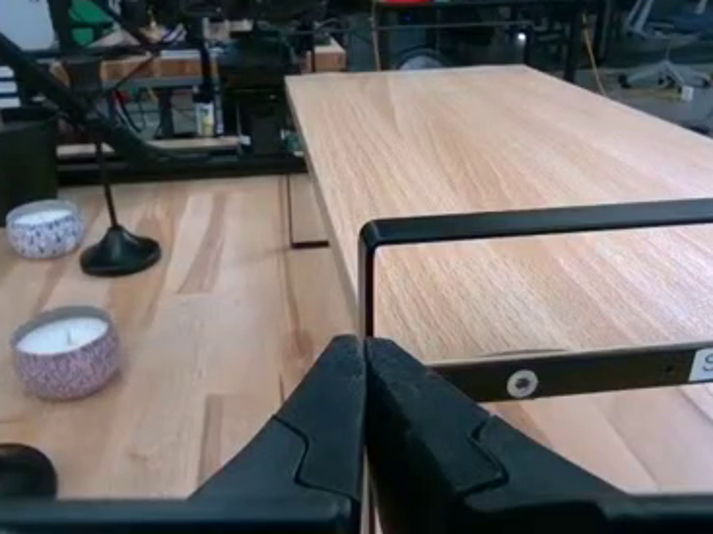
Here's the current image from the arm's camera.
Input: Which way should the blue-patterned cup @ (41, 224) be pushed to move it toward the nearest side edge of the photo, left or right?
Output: left
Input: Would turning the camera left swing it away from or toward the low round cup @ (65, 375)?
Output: toward
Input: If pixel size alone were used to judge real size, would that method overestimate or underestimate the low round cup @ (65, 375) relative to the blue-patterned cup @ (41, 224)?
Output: overestimate
